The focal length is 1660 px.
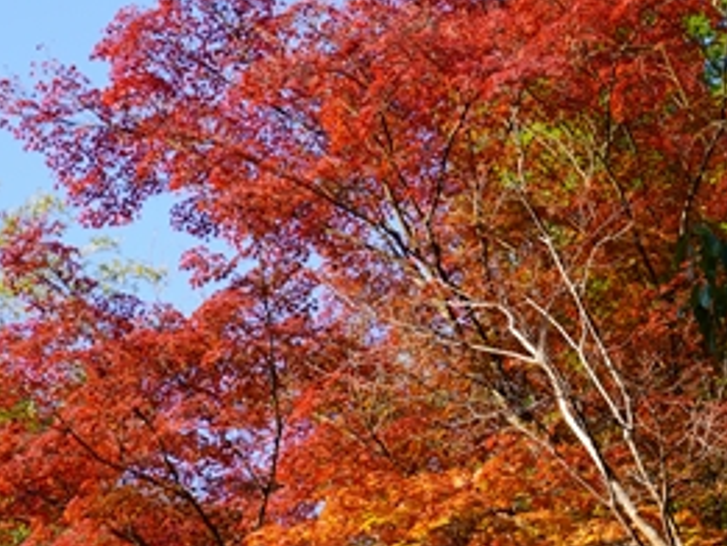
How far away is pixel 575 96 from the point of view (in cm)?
997

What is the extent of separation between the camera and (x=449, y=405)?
9.08 meters

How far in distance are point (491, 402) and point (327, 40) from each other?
3.03 meters

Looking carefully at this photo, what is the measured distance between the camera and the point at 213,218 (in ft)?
36.4

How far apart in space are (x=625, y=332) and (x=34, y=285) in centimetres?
529

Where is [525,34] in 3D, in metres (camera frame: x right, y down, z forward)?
(0.96, -1.41, 9.94)

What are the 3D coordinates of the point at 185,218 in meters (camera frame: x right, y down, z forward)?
(-1.29, -0.39, 12.09)

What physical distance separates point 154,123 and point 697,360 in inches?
173

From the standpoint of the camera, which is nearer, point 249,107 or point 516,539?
point 516,539

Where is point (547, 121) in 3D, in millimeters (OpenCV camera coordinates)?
(1123, -923, 10187)

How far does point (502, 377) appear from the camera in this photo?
9.67 m

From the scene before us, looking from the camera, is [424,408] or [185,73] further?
[185,73]

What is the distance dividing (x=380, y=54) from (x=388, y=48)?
4.0 inches

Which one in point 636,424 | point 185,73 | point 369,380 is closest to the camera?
point 636,424

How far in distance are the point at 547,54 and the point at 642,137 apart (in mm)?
1054

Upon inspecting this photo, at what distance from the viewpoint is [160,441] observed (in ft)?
34.9

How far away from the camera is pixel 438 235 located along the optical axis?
9.90m

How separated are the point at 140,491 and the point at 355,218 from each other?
2.31m

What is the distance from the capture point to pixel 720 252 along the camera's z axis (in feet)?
18.7

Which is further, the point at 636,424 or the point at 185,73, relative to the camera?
the point at 185,73

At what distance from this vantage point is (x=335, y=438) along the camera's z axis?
957 centimetres

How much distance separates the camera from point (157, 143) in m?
11.7

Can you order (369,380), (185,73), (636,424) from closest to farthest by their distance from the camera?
(636,424) → (369,380) → (185,73)
